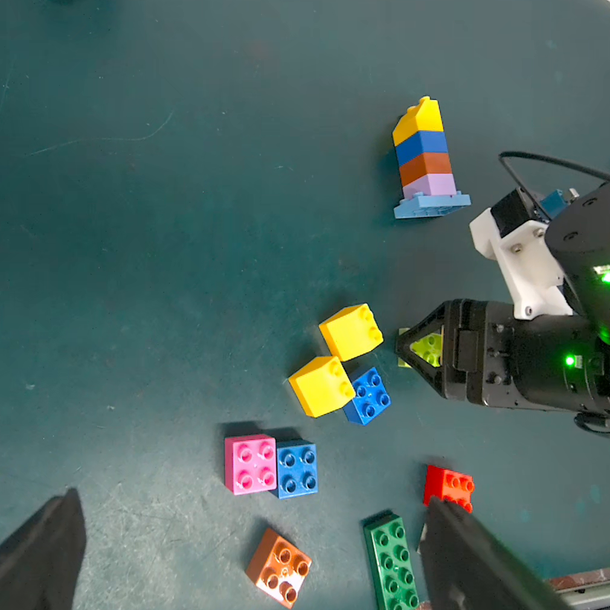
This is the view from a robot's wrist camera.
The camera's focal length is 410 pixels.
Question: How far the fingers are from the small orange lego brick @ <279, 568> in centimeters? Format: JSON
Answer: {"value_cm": 21.1}

